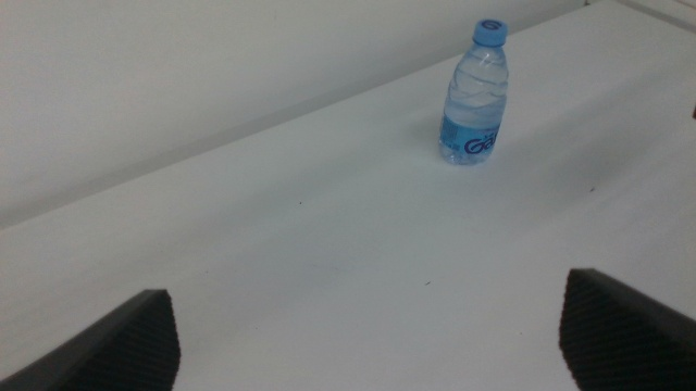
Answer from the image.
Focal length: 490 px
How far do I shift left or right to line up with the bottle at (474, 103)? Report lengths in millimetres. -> right: 131 millimetres
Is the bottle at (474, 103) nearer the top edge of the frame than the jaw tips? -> yes
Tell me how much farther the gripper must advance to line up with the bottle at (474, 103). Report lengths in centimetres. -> 41.6 centimetres
